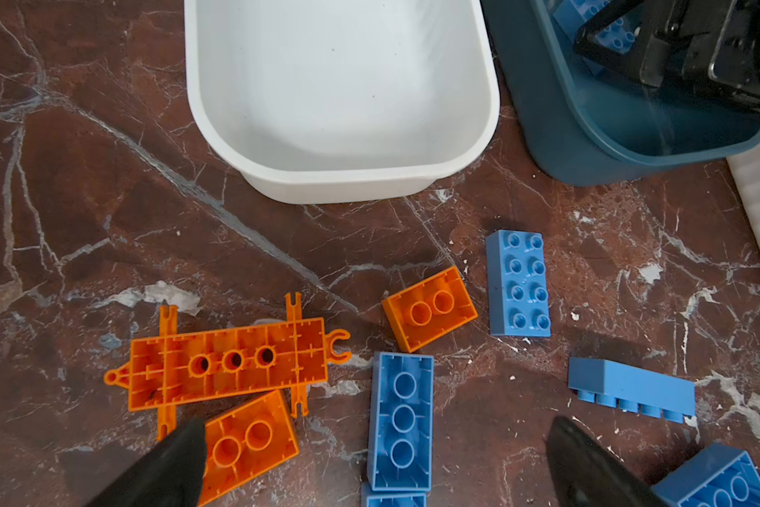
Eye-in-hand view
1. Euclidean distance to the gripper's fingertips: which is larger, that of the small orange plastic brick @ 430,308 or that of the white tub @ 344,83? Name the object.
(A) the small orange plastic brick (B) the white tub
(B)
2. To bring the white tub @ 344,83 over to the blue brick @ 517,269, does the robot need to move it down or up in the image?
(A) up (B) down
(B)
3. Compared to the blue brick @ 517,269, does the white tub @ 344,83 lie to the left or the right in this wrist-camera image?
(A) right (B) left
(B)
